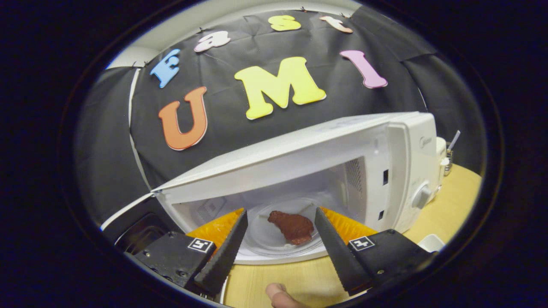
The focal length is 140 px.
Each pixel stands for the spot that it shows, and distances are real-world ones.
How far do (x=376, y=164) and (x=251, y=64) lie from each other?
0.666 m

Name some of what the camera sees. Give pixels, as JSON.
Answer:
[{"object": "glass plate", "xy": [261, 237]}, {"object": "food", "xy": [293, 226]}]

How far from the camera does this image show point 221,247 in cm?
7.1

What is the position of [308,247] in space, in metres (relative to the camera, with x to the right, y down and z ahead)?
(0.061, 0.192, 0.197)

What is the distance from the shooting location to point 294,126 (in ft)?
1.774

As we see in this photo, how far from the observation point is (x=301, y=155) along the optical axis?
141mm

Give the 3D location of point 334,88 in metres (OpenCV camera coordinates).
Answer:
(0.261, -0.344, 0.499)

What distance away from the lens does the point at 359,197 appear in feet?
0.572

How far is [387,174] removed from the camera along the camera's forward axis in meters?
0.134

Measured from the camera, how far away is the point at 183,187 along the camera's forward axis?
0.520 ft

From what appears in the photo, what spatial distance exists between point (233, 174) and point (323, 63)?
0.683 m

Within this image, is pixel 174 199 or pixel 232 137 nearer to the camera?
pixel 174 199

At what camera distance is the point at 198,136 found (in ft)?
1.777

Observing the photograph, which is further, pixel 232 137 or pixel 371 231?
pixel 232 137

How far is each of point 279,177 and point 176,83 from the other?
2.531 ft

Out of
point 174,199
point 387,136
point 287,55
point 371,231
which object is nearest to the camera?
point 371,231

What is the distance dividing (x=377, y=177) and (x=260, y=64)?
664 mm

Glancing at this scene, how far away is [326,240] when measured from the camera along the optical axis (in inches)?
3.84
